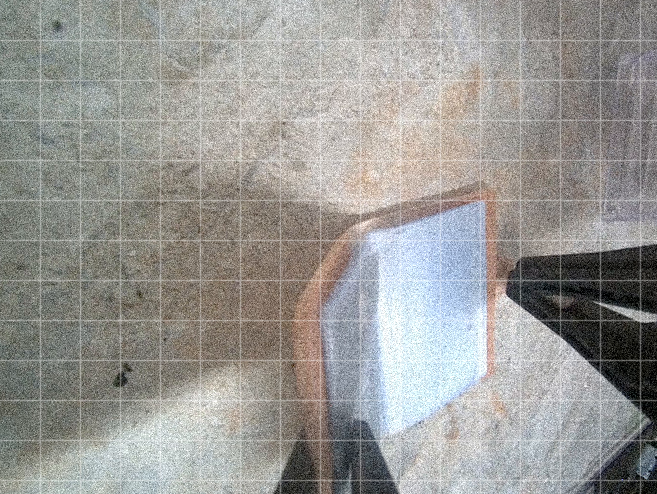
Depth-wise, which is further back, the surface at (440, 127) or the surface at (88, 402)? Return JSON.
{"answer": "surface at (440, 127)"}
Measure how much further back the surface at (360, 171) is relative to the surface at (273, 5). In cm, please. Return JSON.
{"answer_cm": 2.5}
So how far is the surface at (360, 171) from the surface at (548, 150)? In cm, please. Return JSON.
{"answer_cm": 13.7}
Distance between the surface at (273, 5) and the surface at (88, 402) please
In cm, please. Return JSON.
{"answer_cm": 12.6}
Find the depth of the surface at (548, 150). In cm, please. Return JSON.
{"answer_cm": 18.8}
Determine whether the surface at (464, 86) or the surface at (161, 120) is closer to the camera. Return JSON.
{"answer": "surface at (161, 120)"}
